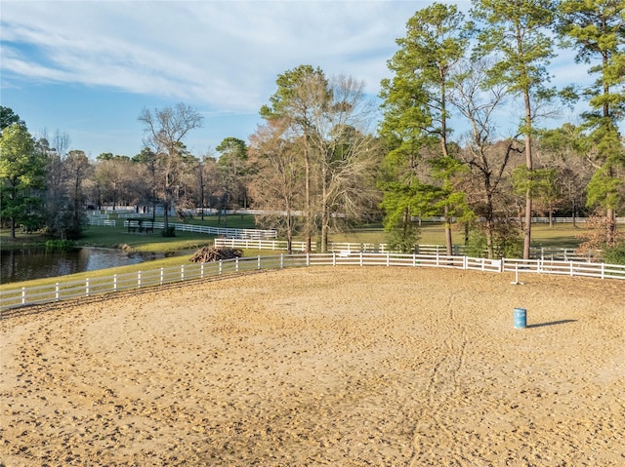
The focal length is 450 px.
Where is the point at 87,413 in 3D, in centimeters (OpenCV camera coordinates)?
(-443, 355, 884)

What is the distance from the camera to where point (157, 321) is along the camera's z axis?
16125 millimetres

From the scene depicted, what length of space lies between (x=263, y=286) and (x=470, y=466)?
17.2 metres

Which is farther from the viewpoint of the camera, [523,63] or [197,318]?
[523,63]

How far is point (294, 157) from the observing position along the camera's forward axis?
3716 centimetres

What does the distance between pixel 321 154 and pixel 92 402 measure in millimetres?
26679

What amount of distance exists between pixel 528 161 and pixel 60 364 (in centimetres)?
2703

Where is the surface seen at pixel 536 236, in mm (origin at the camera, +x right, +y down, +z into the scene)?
(27265, 356, 54719)

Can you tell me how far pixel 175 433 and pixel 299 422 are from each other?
7.46 feet

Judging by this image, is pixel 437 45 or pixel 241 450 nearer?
pixel 241 450

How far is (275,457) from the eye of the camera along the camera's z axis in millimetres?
7344

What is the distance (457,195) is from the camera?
92.3ft

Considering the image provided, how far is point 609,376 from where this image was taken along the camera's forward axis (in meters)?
10.9

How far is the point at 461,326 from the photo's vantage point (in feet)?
51.0

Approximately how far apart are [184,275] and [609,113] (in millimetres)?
26732

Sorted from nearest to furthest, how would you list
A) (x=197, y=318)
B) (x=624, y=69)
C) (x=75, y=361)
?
1. (x=75, y=361)
2. (x=197, y=318)
3. (x=624, y=69)

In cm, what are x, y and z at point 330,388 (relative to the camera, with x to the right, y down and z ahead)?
(41, 353, 1023)

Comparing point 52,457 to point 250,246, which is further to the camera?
point 250,246

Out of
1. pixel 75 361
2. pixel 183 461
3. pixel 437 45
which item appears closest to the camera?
pixel 183 461

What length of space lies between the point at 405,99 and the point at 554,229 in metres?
47.5

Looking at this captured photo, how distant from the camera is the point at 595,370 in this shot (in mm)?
11234

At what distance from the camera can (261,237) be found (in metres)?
49.8

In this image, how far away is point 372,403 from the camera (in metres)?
9.46
